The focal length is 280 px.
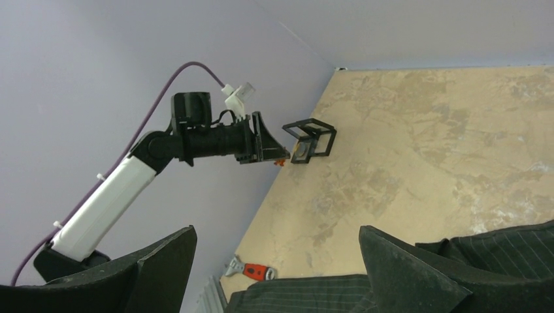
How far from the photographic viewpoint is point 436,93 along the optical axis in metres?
0.504

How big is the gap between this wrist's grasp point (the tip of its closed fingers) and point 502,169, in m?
0.369

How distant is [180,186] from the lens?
0.754 meters

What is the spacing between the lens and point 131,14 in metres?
0.614

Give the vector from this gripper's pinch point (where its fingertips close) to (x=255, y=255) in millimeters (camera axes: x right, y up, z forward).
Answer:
(-67, -216, 597)

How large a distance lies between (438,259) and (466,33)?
1.530 ft

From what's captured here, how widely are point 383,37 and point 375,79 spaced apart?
11.4 centimetres

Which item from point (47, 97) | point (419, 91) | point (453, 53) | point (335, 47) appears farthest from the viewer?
point (335, 47)

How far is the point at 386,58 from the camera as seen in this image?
0.634 m

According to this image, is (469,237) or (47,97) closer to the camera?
(469,237)

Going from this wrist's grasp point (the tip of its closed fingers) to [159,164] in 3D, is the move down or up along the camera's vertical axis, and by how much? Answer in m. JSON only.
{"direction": "up", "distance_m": 0.028}

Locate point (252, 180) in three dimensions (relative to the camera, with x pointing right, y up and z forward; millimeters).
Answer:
(-86, -59, 829)

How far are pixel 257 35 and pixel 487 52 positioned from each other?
50.6 centimetres

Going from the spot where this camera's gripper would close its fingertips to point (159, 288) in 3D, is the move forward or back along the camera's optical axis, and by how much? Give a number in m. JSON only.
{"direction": "back", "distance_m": 0.047}

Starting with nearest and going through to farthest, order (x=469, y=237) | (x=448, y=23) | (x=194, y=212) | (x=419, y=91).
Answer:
(x=469, y=237)
(x=448, y=23)
(x=419, y=91)
(x=194, y=212)

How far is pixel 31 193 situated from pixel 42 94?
223 mm

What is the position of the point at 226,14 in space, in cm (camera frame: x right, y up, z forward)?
(-13.6, 35.6, 68.8)

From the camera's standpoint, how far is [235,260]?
79.0 centimetres

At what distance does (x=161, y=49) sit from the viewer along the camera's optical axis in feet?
2.145

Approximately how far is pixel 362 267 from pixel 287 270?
20.5cm

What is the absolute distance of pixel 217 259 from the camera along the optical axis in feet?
2.804

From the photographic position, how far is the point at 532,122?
364 mm

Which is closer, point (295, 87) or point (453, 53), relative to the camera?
point (453, 53)

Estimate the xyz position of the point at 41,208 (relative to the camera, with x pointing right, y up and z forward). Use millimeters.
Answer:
(-549, -112, 639)

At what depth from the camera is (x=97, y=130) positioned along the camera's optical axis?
0.644 metres

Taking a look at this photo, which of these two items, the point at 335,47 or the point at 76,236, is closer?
the point at 76,236

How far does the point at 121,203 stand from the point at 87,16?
0.419 meters
